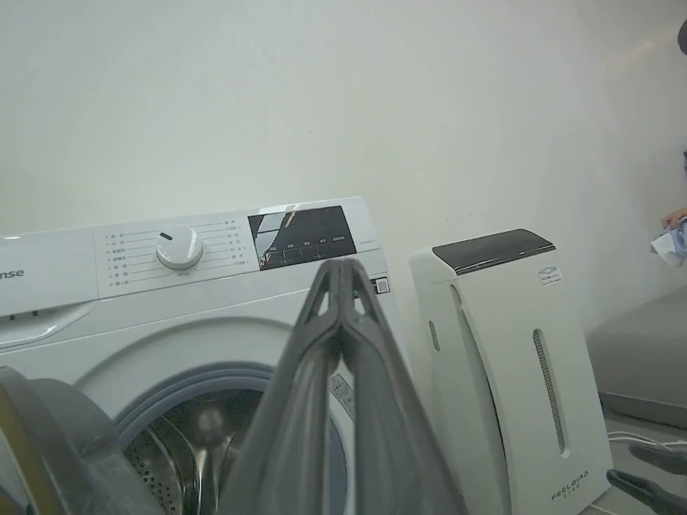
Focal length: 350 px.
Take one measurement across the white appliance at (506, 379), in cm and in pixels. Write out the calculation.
Actual span ≈ 41.2 cm
Endpoints: (436, 395), (589, 362)
Apparent span = √((589 - 436)² + (395 - 362)²) = 157 px
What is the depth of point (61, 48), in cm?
92.4
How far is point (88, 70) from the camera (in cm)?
94.5
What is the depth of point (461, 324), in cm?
82.0
